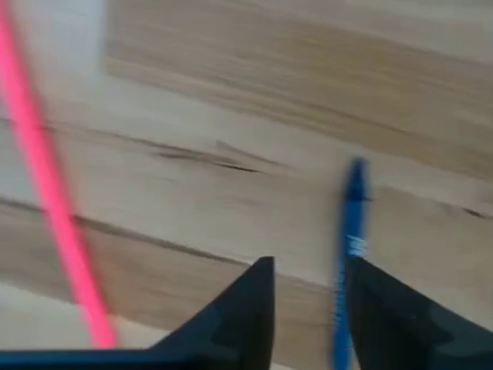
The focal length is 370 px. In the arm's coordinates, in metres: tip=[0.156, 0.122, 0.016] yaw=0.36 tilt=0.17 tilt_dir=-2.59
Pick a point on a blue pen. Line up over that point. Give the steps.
Blue pen: at (352, 218)
Spot straight below the gripper: (321, 225)
Offset right in the picture ~ 0.010 m
Offset up in the picture ~ 0.004 m
Picture right, in the arm's axes = (cos(yaw), sin(yaw)) = (cos(0.36), sin(0.36)) = (0.936, 0.352)
Picture up, in the arm's axes = (-sin(yaw), cos(yaw)) = (-0.352, 0.936)
Move = offset right * picture right + offset up * picture up = 0.010 * (0.936, 0.352) + 0.004 * (-0.352, 0.936) = (0.008, 0.007) m
New position = tip + move = (0.156, 0.122) + (0.008, 0.007) = (0.164, 0.129) m
Distance to move = sqrt(0.008**2 + 0.007**2) = 0.011 m
Already lined up (within 0.02 m)? 0.011 < 0.02, so yes
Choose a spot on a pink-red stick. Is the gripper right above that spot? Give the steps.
Pink-red stick: at (43, 183)
Spot straight below the gripper: (321, 225)
Offset right in the picture ~ -0.109 m
Offset up in the picture ~ 0.012 m
Picture right, in the arm's axes = (cos(yaw), sin(yaw)) = (cos(0.36), sin(0.36)) = (0.936, 0.352)
Picture up, in the arm's axes = (-sin(yaw), cos(yaw)) = (-0.352, 0.936)
Move = offset right * picture right + offset up * picture up = -0.109 * (0.936, 0.352) + 0.012 * (-0.352, 0.936) = (-0.106, -0.027) m
New position = tip + move = (0.156, 0.122) + (-0.106, -0.027) = (0.050, 0.095) m
Distance to move = sqrt((-0.106)**2 + (-0.027)**2) = 0.109 m
Lined up (within 0.02 m)? 0.109 >= 0.02, so no
